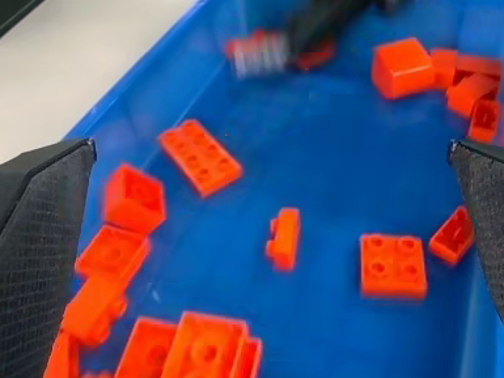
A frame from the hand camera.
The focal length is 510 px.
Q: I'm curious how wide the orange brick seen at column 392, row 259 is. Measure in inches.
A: approximately 1.1 inches
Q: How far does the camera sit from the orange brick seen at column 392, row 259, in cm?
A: approximately 24.6 centimeters
